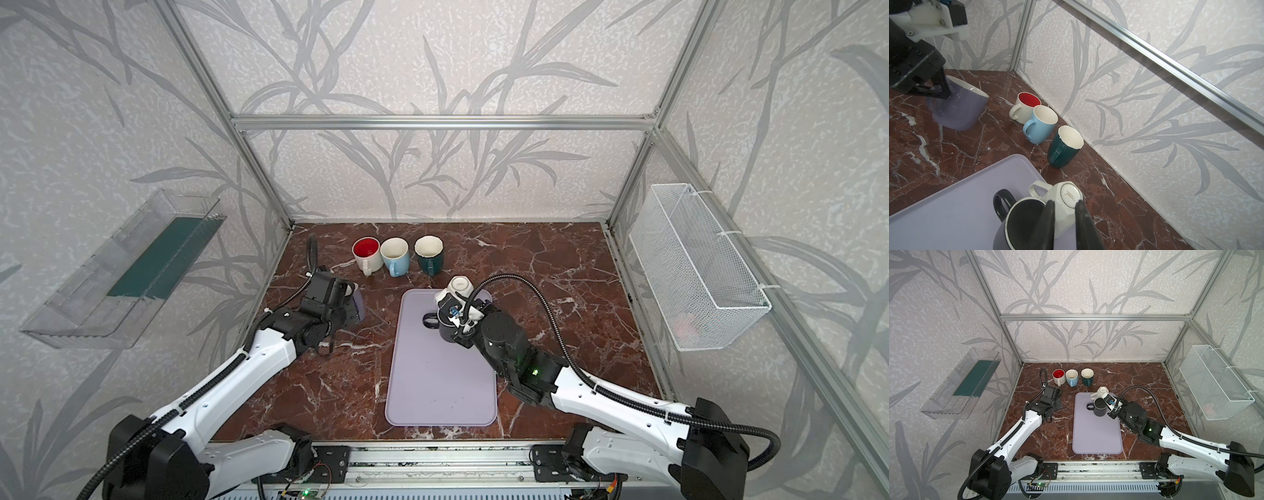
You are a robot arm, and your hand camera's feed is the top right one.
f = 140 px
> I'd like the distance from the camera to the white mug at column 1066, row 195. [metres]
0.271
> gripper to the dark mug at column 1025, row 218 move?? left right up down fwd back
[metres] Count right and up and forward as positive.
(-0.059, -0.137, 0.077)
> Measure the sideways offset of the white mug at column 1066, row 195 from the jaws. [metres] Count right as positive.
0.008
